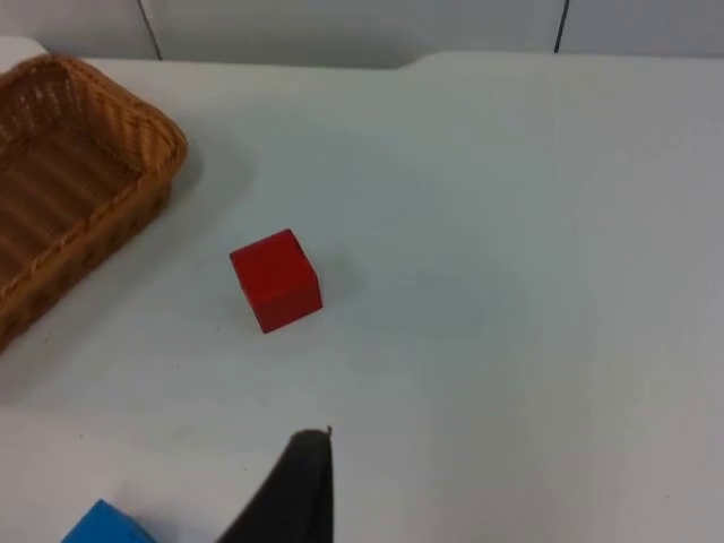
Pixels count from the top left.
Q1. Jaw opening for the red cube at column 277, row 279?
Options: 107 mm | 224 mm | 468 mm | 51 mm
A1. 51 mm

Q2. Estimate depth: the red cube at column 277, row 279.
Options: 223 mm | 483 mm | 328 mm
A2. 483 mm

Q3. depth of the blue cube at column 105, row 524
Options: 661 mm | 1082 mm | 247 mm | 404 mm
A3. 404 mm

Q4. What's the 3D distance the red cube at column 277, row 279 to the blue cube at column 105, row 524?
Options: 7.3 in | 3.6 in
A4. 7.3 in

